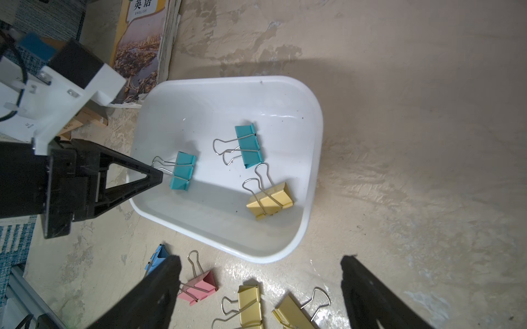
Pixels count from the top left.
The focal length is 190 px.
Compared with the jaws, the yellow binder clip at [273, 200] is off to the right.
The small teal metal binder clip at [251, 155] lies ahead of the gripper tips, along the gripper axis, by 16 centimeters.
In the gripper's forward direction, the gap from the tips to the yellow binder clip at [273, 200] measures 11 centimeters.
